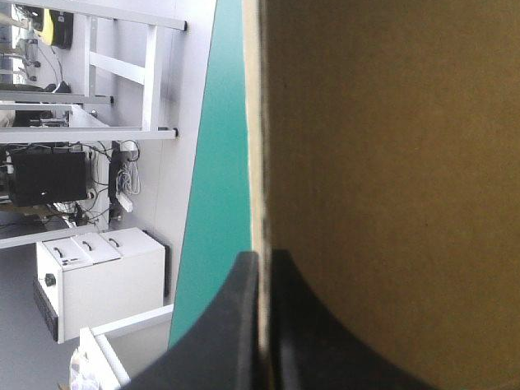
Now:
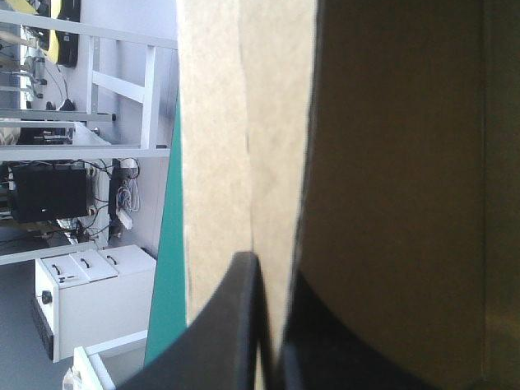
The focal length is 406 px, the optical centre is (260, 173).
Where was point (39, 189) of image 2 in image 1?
[37, 172]
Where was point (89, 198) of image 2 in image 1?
[88, 181]
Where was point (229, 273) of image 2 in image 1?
on the gripper
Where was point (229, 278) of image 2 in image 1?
on the gripper
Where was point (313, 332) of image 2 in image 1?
on the gripper
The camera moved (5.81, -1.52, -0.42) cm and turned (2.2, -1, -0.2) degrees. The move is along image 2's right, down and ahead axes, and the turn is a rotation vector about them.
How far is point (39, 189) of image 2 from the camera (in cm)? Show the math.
Same point in image 1: (37, 172)
Lens distortion: small
With the camera's turn undone = (37, 172) rotated by (-2.2, 1, 0.2) degrees = (46, 187)
Disparity in x = 46 − 39 = 7 px, too small to triangulate
Depth ≈ 317.2 cm
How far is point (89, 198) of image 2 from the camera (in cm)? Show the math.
Same point in image 1: (88, 181)
Lens distortion: small
With the camera's turn undone = (88, 181) rotated by (-2.2, 1, 0.2) degrees = (96, 196)
Disparity in x = 96 − 89 = 7 px, too small to triangulate
Depth ≈ 339.5 cm
